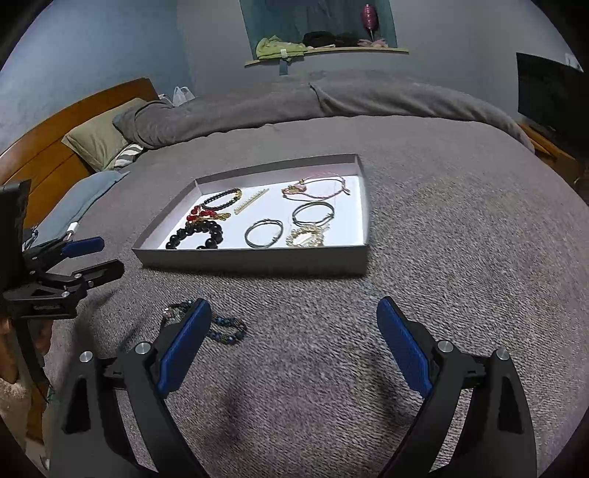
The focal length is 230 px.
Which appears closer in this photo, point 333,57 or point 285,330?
point 285,330

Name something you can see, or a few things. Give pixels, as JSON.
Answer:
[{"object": "wooden headboard", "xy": [68, 125]}]

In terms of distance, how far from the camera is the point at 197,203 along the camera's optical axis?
38.1 cm

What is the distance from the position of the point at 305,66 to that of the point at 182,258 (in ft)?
7.45

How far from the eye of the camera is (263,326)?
16.9 centimetres

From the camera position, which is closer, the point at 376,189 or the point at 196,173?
the point at 376,189

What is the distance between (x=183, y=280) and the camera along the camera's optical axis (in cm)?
22.9

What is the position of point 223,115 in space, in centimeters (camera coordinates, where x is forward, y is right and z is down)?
(75.6, -26.4, -48.9)

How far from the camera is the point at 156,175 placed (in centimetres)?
59.6

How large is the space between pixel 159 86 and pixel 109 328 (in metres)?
2.18

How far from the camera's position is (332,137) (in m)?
0.48

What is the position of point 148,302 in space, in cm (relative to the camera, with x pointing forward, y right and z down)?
(21.2, -16.2, 7.0)

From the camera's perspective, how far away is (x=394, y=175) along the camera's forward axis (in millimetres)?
308

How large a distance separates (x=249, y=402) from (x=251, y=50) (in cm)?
252.5

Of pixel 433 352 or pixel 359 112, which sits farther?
pixel 359 112

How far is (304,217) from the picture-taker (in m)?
0.27

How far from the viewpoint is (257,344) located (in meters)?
0.16

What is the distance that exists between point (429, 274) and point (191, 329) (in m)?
0.18
